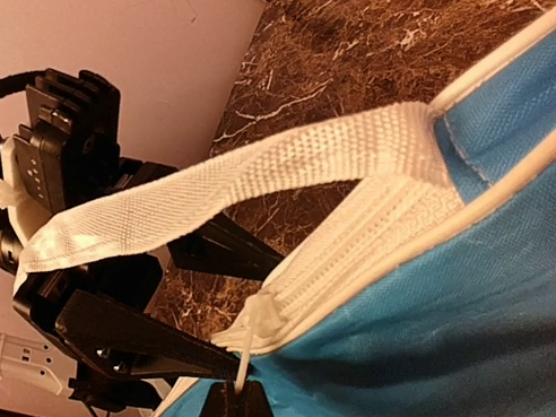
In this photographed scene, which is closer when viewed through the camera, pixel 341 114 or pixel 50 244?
pixel 50 244

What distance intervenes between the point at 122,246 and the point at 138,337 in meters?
0.05

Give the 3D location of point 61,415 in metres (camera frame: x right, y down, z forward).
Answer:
(-0.419, 0.420, 0.612)

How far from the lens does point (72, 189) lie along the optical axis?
0.12 meters

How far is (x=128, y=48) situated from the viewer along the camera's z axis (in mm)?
626

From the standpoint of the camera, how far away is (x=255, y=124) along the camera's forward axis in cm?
57.0

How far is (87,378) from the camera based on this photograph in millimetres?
404

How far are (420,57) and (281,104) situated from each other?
22.9 cm

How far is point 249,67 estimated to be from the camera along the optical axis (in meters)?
0.66

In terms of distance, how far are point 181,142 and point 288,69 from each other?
265 mm

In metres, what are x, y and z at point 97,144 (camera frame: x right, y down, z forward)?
(-0.063, -0.023, 0.125)

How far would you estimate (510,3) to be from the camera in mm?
272

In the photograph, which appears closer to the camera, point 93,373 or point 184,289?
point 93,373

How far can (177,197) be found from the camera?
9.9 cm

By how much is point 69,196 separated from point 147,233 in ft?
0.14

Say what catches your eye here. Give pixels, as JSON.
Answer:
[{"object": "white strap", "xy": [223, 183]}]

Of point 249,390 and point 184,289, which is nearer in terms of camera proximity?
point 249,390

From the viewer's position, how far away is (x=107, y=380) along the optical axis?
420mm
